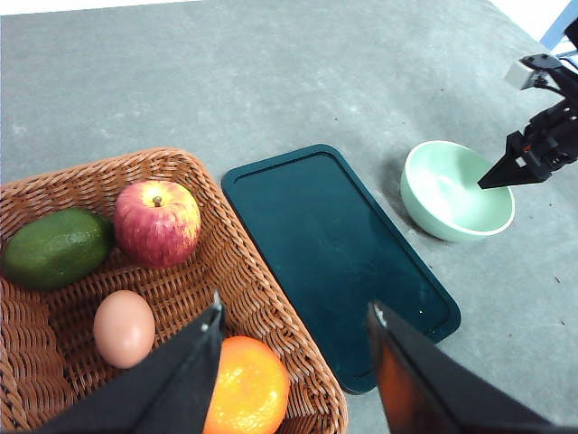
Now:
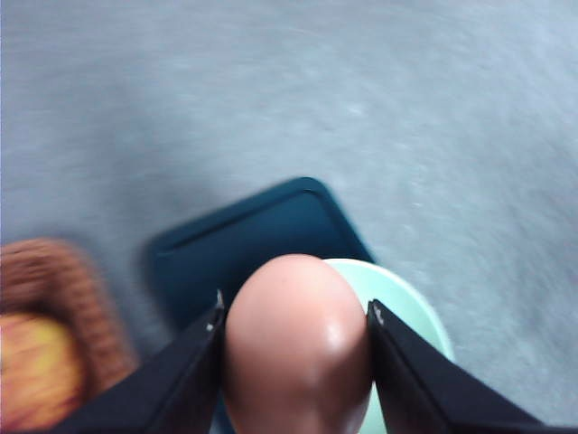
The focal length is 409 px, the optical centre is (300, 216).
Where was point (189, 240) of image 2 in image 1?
[248, 176]
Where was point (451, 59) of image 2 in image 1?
[419, 84]
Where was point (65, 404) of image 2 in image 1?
[194, 236]
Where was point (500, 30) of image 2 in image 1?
[453, 68]
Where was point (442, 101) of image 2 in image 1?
[414, 109]
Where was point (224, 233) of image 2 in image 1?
[271, 175]
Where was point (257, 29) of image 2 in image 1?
[284, 57]
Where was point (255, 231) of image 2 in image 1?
[291, 175]
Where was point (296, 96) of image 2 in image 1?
[313, 99]
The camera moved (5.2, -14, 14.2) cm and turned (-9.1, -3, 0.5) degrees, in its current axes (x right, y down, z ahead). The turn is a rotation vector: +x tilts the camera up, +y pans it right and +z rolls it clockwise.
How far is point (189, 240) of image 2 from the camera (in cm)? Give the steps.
Match in image 1: (248, 176)
Lens distortion: small
With the camera's turn undone = (248, 176) rotated by (9.1, 3, -0.5) degrees = (268, 110)
Parallax in y = 110 − 240 = -130 px
Pixels from centre = 110 − 216 = -106 px
Depth = (focal length × move down − pixels from centre × move ahead) / parallax = (409 × (-14) − (-106) × 14.2) / (-130) = (-5726 − (-1505.2)) / (-130) = -4220.8 / (-130) = 32.5 cm
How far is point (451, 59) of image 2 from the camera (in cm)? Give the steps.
Match in image 1: (419, 84)
Lens distortion: small
With the camera's turn undone = (419, 84) rotated by (9.1, 3, -0.5) degrees = (450, 3)
Parallax in y = 3 − 59 = -56 px
Pixels from centre = 3 − 216 = -213 px
Depth = (focal length × move down − pixels from centre × move ahead) / parallax = (409 × (-14) − (-213) × 14.2) / (-56) = (-5726 − (-3024.6)) / (-56) = -2701.4 / (-56) = 48.2 cm
